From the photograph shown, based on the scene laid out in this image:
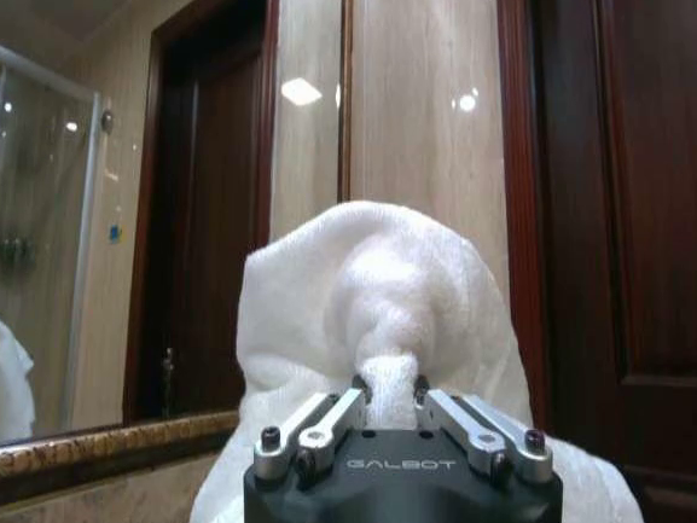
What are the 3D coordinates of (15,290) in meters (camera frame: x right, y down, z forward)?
(-1.363, 0.089, 1.688)

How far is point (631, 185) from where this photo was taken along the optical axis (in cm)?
75.2

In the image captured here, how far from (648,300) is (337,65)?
2.787 ft

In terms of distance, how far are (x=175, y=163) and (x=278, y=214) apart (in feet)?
2.104

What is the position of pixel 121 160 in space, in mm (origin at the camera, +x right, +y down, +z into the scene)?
(-932, -314, 1667)

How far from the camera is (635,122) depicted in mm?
758

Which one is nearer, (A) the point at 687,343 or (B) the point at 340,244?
(B) the point at 340,244

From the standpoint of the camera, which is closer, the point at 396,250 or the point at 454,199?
the point at 396,250

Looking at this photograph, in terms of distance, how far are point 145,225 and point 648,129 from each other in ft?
5.176

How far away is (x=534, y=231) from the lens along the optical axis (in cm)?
74.1

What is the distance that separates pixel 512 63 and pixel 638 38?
257mm

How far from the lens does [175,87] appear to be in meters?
1.599

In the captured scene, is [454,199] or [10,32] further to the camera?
[10,32]

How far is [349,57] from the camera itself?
3.556 feet

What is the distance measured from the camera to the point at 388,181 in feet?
3.180

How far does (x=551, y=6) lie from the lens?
877mm

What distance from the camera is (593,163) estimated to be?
0.793 meters
